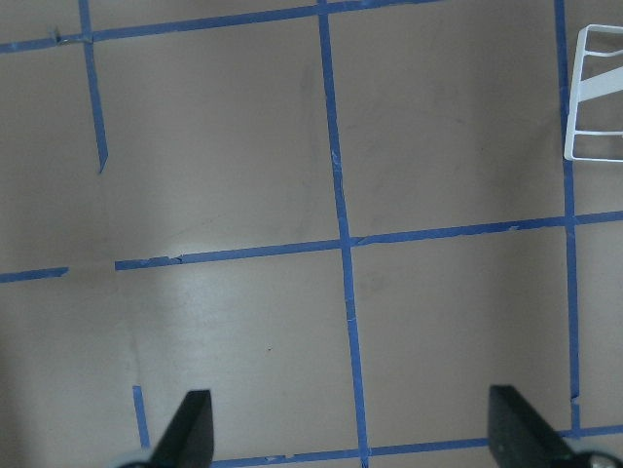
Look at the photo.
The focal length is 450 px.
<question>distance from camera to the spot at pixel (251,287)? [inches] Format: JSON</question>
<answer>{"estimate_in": 19}</answer>
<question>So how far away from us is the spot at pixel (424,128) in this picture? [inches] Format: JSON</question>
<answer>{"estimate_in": 18}</answer>
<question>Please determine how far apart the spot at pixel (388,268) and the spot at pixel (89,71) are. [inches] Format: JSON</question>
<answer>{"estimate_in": 15}</answer>
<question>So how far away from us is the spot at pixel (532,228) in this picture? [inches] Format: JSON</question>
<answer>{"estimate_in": 19}</answer>
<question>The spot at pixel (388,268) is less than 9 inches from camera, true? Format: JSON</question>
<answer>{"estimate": false}</answer>
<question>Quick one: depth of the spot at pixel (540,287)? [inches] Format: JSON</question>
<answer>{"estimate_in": 19}</answer>
